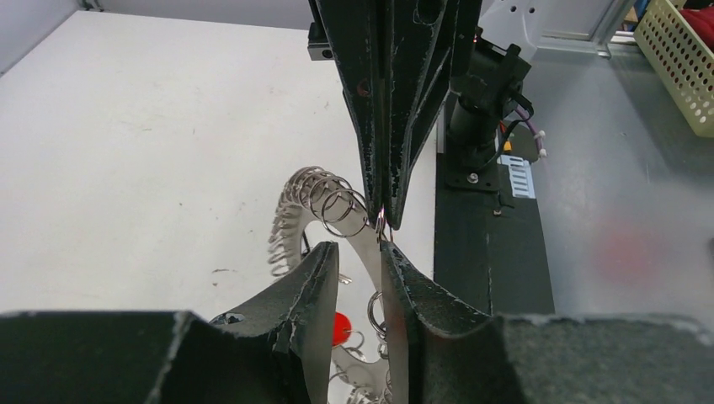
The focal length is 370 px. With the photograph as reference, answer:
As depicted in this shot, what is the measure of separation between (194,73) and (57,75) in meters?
0.21

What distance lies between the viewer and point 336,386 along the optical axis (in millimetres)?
326

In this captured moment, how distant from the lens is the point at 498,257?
0.40m

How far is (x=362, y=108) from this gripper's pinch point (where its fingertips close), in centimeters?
5.8

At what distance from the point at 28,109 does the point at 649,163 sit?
34.20 inches

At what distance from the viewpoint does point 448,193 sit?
0.45 metres

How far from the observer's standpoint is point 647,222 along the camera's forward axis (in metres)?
0.44

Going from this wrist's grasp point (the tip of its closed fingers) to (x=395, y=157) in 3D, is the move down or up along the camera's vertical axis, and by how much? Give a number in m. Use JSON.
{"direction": "up", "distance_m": 0.035}

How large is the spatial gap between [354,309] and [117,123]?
16.42 inches

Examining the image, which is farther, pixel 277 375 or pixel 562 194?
pixel 562 194

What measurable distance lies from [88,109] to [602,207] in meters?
0.70

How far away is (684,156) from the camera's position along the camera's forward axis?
504 mm

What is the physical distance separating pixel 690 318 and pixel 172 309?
0.53m

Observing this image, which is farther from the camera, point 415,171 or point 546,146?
point 546,146

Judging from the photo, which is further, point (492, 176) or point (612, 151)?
point (612, 151)

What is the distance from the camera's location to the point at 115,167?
0.46 metres

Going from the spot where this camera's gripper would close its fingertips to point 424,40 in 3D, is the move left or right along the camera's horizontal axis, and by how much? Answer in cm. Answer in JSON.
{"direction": "right", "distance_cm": 2.1}

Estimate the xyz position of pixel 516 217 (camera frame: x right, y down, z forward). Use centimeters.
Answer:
(18.5, 1.4, 43.5)

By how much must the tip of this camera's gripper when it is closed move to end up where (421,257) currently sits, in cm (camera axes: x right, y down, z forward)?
(6.7, 3.8, 25.2)

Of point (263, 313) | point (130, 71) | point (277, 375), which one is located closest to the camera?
point (277, 375)

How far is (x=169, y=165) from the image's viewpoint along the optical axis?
1.514ft

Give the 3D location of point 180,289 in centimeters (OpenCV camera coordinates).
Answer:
(-18.5, 8.6, 37.0)

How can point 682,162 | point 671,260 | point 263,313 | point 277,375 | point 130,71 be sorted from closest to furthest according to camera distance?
point 277,375 → point 263,313 → point 671,260 → point 682,162 → point 130,71

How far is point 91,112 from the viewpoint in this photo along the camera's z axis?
50.9 cm

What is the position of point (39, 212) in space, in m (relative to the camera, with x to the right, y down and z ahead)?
(-0.371, 0.008, 0.415)

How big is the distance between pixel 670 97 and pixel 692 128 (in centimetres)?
7.3

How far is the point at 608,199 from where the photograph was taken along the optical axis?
0.46m
